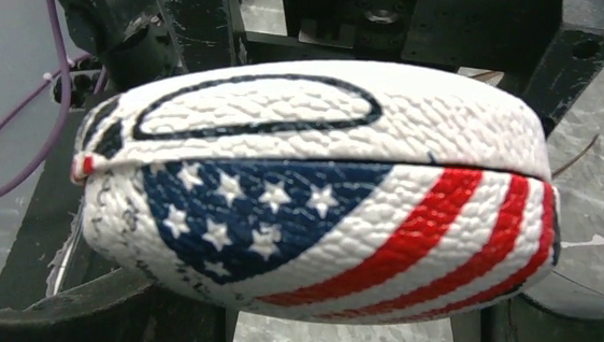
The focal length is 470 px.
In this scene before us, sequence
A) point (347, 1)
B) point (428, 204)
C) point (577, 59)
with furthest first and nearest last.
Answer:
point (347, 1)
point (577, 59)
point (428, 204)

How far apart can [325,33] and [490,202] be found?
13.3cm

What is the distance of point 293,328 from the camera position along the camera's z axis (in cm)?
39.1

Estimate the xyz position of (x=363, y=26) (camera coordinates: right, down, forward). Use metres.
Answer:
(0.023, -0.053, 0.170)

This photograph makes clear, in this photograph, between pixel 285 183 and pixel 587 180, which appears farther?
pixel 587 180

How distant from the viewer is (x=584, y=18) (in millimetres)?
119

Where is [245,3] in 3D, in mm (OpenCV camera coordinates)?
(-74, -227, 643)

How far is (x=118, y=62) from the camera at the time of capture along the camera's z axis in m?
0.513

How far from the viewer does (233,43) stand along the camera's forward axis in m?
0.149

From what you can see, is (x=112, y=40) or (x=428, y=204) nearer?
(x=428, y=204)

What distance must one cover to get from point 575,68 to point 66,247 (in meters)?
0.452

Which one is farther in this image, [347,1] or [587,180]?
[587,180]

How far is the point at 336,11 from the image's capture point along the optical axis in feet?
0.552

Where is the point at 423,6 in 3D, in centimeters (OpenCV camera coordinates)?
(3.8, -5.1, 14.1)

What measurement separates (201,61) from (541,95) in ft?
0.366

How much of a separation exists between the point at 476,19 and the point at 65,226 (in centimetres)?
44.2

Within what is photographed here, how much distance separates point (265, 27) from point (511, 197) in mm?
591

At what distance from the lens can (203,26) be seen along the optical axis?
144mm

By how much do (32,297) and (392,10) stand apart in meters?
0.413

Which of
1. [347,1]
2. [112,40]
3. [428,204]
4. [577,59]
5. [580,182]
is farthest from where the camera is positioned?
[112,40]

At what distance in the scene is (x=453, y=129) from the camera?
0.058 meters

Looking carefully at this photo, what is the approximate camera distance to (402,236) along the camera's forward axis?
56mm

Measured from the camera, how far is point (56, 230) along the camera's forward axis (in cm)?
47.0
